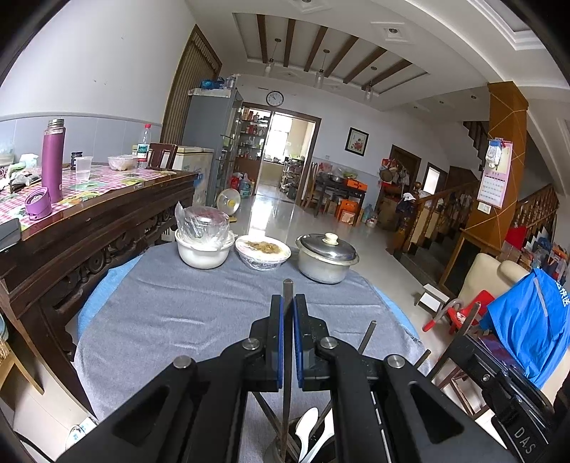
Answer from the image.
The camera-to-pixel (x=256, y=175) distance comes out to 15.1 feet.
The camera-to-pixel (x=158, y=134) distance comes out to 6.6 feet.
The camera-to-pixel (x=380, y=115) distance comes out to 13.5 feet.
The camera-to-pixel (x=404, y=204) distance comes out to 9.5 feet.
